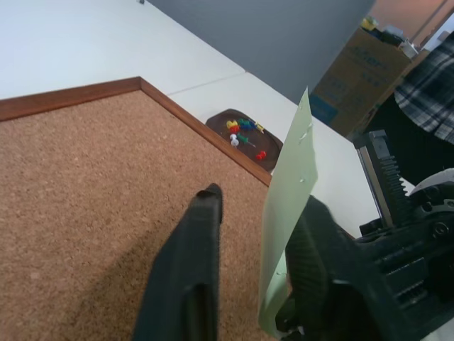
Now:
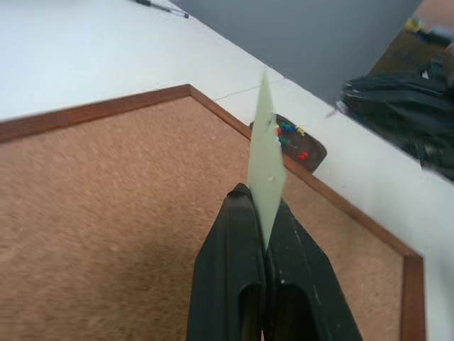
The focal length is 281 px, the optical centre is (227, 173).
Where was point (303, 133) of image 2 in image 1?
[262, 130]
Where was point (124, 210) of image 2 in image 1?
[51, 226]
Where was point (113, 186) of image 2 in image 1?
[38, 197]
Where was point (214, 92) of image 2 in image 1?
[169, 86]
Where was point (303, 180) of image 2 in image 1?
[260, 180]
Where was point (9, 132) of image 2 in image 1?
out of view
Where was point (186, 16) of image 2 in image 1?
[142, 2]
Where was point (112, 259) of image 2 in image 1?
[30, 289]
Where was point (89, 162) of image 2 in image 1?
[9, 169]
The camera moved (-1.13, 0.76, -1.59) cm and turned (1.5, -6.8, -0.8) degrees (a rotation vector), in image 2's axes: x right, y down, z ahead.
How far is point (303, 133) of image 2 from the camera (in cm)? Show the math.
Same point in image 1: (262, 130)
Lens distortion: small
Corrected for the turn = (262, 130) rotated by (-1.5, 6.8, 0.8) degrees = (297, 137)
Parallax in x = 297 - 303 = -6 px, too small to triangulate
Depth ≈ 35.0 cm
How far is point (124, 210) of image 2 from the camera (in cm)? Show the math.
Same point in image 1: (51, 226)
Lens distortion: small
Corrected for the turn = (51, 226) rotated by (-1.5, 6.8, 0.8) degrees = (93, 228)
Parallax in x = 93 - 124 = -31 px
Pixels from centre = 93 - 227 = -134 px
Depth = (focal length × move right - pixels from centre × move ahead) / parallax = (281 × (-1.13) - (-134) × (-1.59)) / (-31) = (-317.53 - 213.06) / (-31) = -530.59 / (-31) = 17.1 cm
